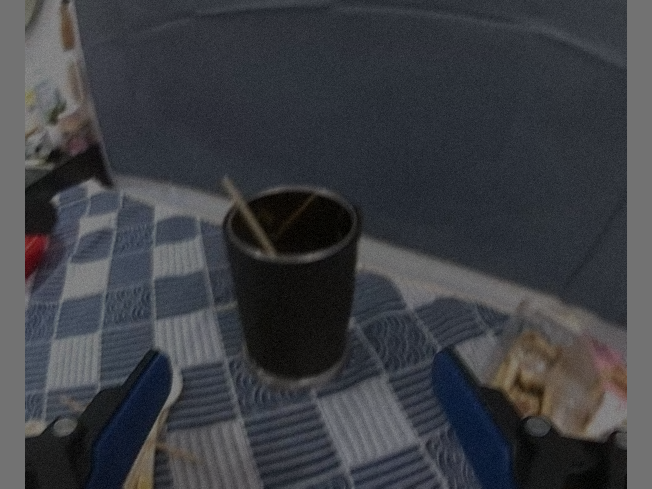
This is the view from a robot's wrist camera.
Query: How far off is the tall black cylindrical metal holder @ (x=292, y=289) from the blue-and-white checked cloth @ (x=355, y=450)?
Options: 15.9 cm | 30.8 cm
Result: 15.9 cm
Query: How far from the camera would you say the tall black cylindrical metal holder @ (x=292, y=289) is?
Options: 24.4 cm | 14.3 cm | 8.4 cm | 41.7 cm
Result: 24.4 cm
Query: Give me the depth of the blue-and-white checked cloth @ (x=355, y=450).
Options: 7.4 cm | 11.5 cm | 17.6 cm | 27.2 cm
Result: 27.2 cm
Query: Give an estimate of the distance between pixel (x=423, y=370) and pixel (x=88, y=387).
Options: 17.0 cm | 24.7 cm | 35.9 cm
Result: 35.9 cm
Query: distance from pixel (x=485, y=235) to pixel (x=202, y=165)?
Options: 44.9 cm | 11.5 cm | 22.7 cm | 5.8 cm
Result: 44.9 cm
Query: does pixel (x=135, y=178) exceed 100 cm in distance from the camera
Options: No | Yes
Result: No
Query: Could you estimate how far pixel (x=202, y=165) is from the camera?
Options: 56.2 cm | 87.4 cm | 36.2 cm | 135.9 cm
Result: 56.2 cm
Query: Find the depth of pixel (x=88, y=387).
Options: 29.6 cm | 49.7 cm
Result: 29.6 cm
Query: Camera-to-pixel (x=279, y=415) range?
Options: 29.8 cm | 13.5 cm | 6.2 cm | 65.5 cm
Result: 29.8 cm
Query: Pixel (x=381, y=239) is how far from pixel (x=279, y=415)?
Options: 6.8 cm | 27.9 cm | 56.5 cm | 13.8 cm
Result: 27.9 cm
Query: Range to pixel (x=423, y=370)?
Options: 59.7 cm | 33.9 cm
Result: 33.9 cm
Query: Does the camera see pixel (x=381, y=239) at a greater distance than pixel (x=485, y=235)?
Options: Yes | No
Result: Yes
